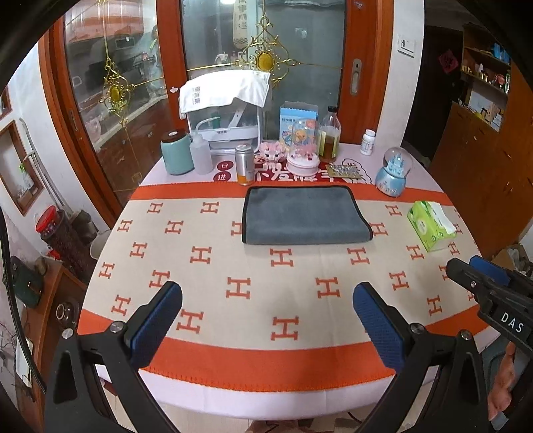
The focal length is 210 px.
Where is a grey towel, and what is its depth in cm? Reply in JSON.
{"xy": [278, 215], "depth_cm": 48.7}
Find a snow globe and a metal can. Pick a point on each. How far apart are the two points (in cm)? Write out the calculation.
Snow globe: pixel (391, 176), depth ≈ 51.4 cm
Metal can: pixel (245, 167), depth ≈ 54.6 cm
Offset in the image plane ≈ 43.0 cm
Depth offset = 54.6 - 51.4 = 3.2 cm
Distance = √(offset in the image plane² + depth offset²) = √(43.0² + 3.2²) = 43.1 cm
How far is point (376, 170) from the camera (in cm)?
65.5
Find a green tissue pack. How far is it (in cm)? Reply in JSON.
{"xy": [433, 229], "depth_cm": 39.0}
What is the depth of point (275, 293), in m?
0.373
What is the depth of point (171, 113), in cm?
68.6
